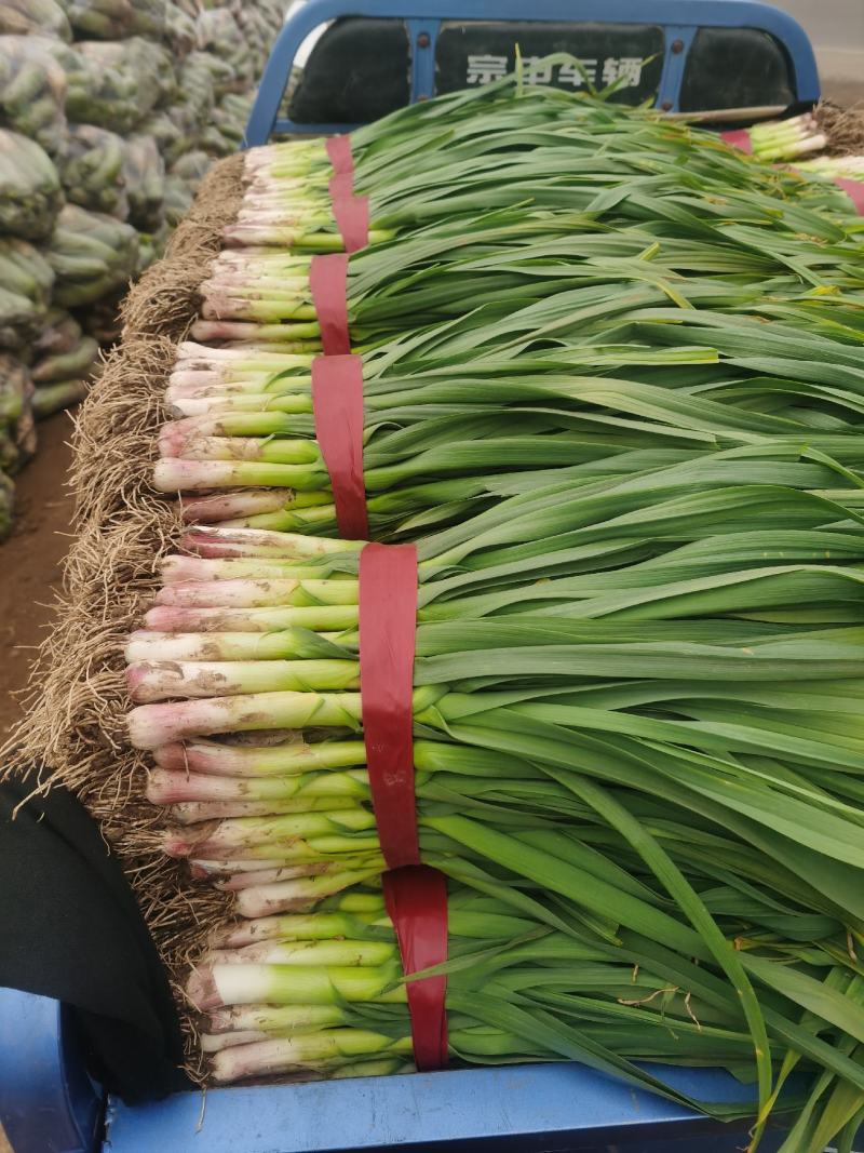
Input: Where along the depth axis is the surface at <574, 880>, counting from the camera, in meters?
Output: 0.606m.
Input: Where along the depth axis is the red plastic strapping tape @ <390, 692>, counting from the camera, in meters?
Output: 0.601m.
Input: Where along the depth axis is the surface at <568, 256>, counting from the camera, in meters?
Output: 0.815m.
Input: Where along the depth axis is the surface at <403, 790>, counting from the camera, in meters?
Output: 0.609m.
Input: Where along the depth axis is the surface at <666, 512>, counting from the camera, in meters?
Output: 0.631m.
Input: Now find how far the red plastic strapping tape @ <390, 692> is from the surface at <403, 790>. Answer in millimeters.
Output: 62mm.
